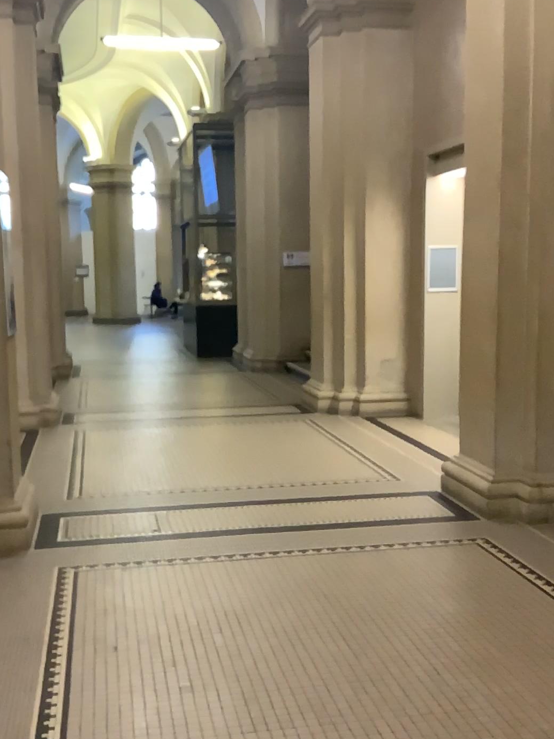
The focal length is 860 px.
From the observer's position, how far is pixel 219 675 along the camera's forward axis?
3.24 m

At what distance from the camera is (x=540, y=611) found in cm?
383

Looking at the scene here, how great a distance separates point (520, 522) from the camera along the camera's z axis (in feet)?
16.3

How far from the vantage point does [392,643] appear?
139 inches

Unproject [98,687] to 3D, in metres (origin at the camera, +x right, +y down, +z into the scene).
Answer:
(-0.65, 1.16, 3.13)

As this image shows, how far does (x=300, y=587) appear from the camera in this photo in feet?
13.6

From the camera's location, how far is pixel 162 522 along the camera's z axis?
497 centimetres

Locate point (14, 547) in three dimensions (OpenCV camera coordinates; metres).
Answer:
(-1.43, 0.97, 4.66)

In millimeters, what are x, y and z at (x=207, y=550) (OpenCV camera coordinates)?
(-377, 980, 4640)

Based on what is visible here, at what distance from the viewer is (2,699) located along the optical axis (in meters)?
3.04

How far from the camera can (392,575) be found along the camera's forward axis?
14.1 ft

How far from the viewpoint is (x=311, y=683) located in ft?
10.5
